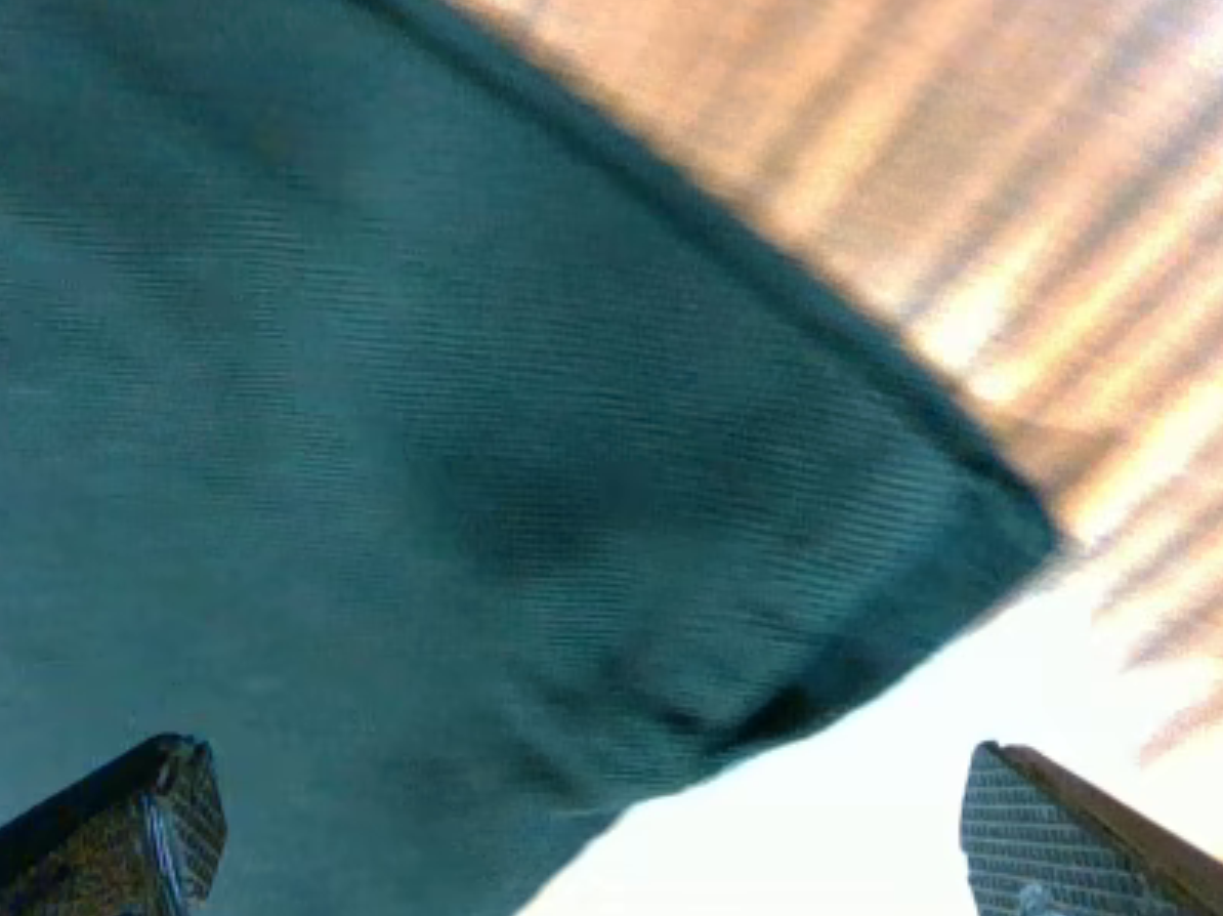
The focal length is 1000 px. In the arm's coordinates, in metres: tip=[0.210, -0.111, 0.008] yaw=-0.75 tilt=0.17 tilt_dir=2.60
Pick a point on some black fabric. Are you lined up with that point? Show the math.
Black fabric: at (225, 394)
Spot straight below the gripper: (623, 637)
Offset right in the image ≈ -0.046 m
Offset up in the image ≈ 0.026 m
Image right, in the arm's axes = (cos(yaw), sin(yaw)) = (cos(-0.75), sin(-0.75)) = (0.732, -0.682)
Image up, in the arm's axes = (-sin(yaw), cos(yaw)) = (0.682, 0.732)
Move = offset right × image right + offset up × image up = -0.046 × (0.732, -0.682) + 0.026 × (0.682, 0.732) = (-0.016, 0.050) m
Goal = tip + move = (0.210, -0.111) + (-0.016, 0.050) = (0.194, -0.061) m
Length of the move = √((-0.016)² + 0.050²) = 0.052 m
Lined up (within 0.02 m)? 0.052 ≥ 0.02, so no
